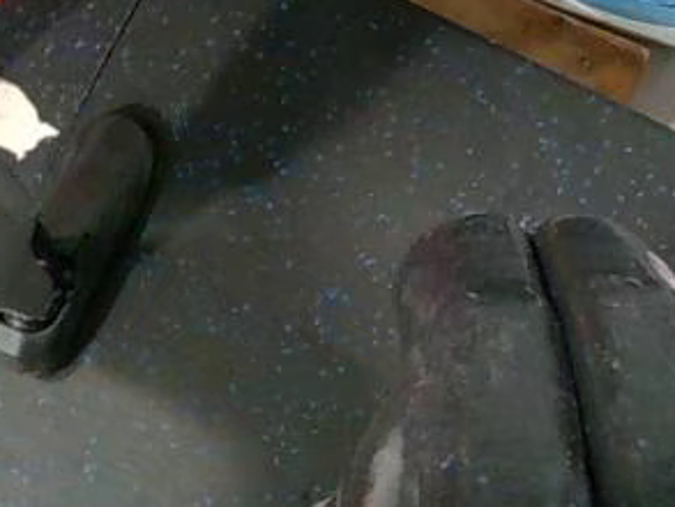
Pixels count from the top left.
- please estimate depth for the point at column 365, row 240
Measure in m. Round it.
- 0.67 m
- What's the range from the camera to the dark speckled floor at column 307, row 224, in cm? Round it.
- 68 cm
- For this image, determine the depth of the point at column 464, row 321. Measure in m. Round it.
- 0.07 m
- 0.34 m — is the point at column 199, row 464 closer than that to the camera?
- no
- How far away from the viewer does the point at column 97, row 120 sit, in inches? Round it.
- 28 in
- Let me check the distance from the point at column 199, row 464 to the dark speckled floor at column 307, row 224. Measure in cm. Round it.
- 19 cm
